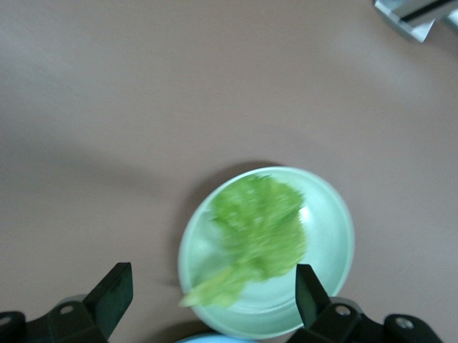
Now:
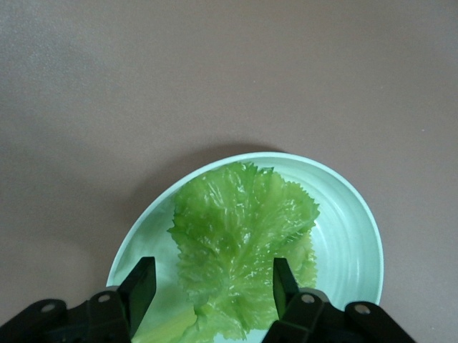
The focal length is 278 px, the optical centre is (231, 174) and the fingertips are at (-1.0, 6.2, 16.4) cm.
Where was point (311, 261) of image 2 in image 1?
[301, 231]
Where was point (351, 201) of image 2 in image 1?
[323, 189]
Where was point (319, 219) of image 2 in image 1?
[304, 204]
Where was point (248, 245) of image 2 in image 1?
[260, 224]
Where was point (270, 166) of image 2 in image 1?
[268, 174]
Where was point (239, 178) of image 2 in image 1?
[248, 185]
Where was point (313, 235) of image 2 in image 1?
[301, 214]
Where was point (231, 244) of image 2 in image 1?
[249, 224]
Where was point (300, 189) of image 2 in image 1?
[288, 186]
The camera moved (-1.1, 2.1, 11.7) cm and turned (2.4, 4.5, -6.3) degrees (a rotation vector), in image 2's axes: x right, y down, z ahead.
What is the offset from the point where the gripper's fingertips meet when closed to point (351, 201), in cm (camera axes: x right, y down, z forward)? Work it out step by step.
Match in image 1: (323, 189)
Lens distortion: small
Corrected for the turn = (323, 189) rotated by (-2.4, -4.5, 6.3) degrees = (297, 209)
Shift in x = 297 - 351 = -54 px
Pixels from centre = 297 - 231 = 66 px
Depth = (focal length * move right - pixels from centre * move ahead) / shift = (278 * (-1.1) - 66 * 11.7) / (-54) = (-305.8 - 772.2) / (-54) = -1078 / (-54) = 20.0 cm
Right of the camera = (x - centre x) * depth / focal length = (351 - 231) * 20.0 / 278 = 8.6 cm
Down from the camera = (y - centre y) * depth / focal length = (201 - 174) * 20.0 / 278 = 1.9 cm
Offset = (right, down, depth) - fingertips = (8.6, 1.9, 20.0) - (-1.0, 6.2, 16.4) = (9.6, -4.3, 3.6) cm
If I closed now, would that point be between the fingertips? no
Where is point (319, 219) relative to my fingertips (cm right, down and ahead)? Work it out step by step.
Match in image 1: (304, 204)
Lens distortion: small
Corrected for the turn = (304, 204) rotated by (-2.4, -4.5, 6.3) degrees = (277, 222)
Shift in x = 277 - 319 = -42 px
Pixels from centre = 277 - 231 = 46 px
Depth = (focal length * move right - pixels from centre * move ahead) / shift = (278 * (-1.1) - 46 * 11.7) / (-42) = (-305.8 - 538.2) / (-42) = -844 / (-42) = 20.1 cm
Right of the camera = (x - centre x) * depth / focal length = (319 - 231) * 20.1 / 278 = 6.4 cm
Down from the camera = (y - centre y) * depth / focal length = (219 - 174) * 20.1 / 278 = 3.3 cm
Offset = (right, down, depth) - fingertips = (6.4, 3.3, 20.1) - (-1.0, 6.2, 16.4) = (7.4, -2.9, 3.7) cm
If I closed now, would that point be between the fingertips? no
